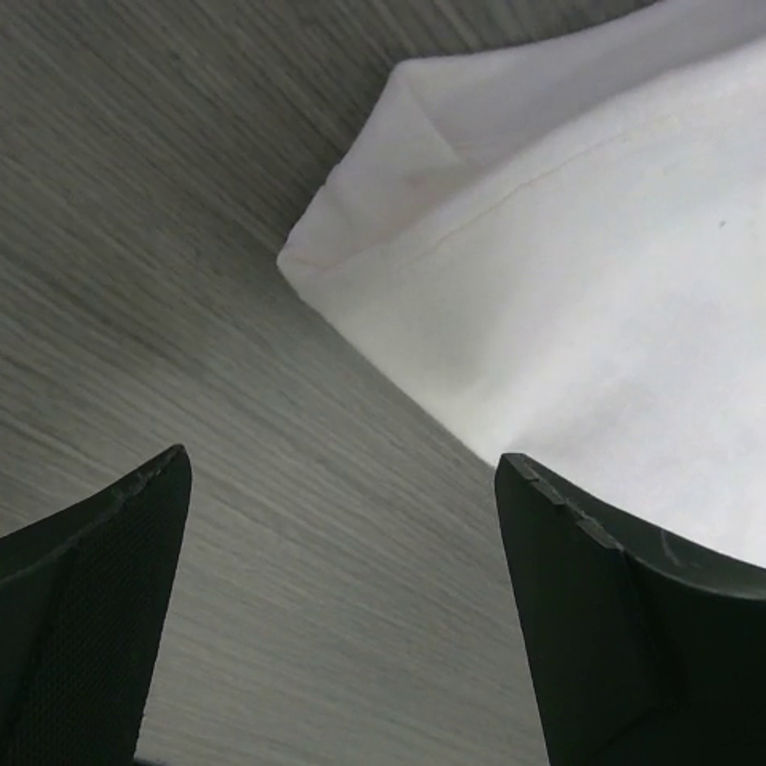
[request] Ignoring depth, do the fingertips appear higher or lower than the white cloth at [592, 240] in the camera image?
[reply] lower
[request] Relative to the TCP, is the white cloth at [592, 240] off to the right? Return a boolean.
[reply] true
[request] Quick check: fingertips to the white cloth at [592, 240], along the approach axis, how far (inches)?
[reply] 2.3
